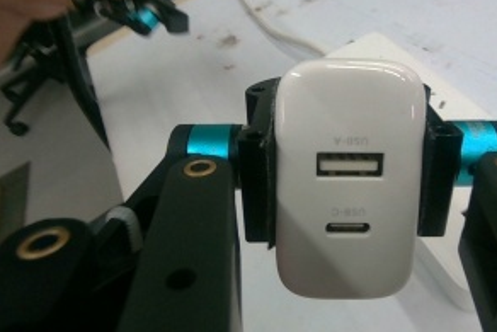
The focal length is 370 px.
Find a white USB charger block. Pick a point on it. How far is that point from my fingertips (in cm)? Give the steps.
Where the fingertips would meet: pixel (333, 148), depth: about 11.2 cm
White USB charger block: pixel (348, 186), depth: about 8.8 cm
Forward = object depth - fingertip depth = 8.8 - 11.2 = -2.4 cm
Right of the fingertips: about 0.2 cm
Down from the fingertips: about 0.8 cm
Straight-line distance = sqrt(forward^2 + right^2 + down^2) = sqrt((-2.4)^2 + 0.2^2 + 0.8^2) = 2.5 cm
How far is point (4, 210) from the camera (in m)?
1.570
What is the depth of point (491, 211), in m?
0.070
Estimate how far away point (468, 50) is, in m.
0.322
